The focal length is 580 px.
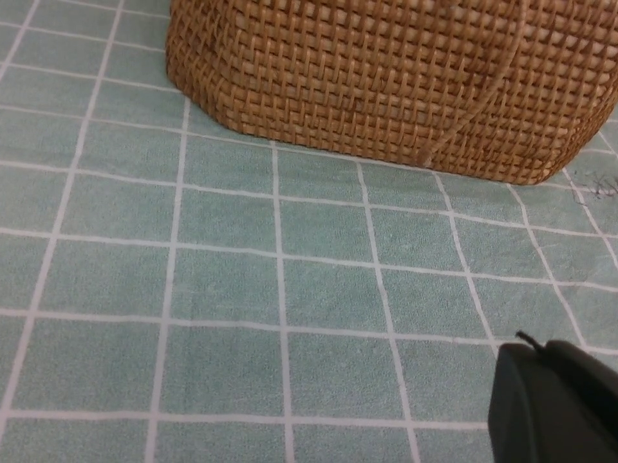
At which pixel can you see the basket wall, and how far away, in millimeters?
[408,84], 283 millimeters

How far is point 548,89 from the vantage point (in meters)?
0.29

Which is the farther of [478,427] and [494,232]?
[494,232]

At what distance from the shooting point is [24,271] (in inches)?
8.83

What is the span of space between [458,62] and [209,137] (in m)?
0.13

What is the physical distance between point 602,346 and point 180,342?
199mm

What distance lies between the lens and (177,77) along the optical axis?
0.33 metres

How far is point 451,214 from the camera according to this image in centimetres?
32.3

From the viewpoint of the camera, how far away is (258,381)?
216mm

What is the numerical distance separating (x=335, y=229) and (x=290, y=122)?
0.208ft

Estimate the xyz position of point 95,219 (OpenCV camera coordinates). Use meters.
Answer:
(-0.092, -0.005, 0.253)

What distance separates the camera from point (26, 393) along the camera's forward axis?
191mm

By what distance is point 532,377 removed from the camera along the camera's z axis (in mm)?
97

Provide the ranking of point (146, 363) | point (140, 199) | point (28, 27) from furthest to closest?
point (28, 27), point (140, 199), point (146, 363)

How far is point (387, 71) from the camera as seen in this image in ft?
0.92

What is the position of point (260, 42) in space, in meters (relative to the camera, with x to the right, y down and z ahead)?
(-0.023, -0.091, 0.280)

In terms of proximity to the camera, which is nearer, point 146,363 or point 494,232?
point 146,363

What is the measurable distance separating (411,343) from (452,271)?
57mm
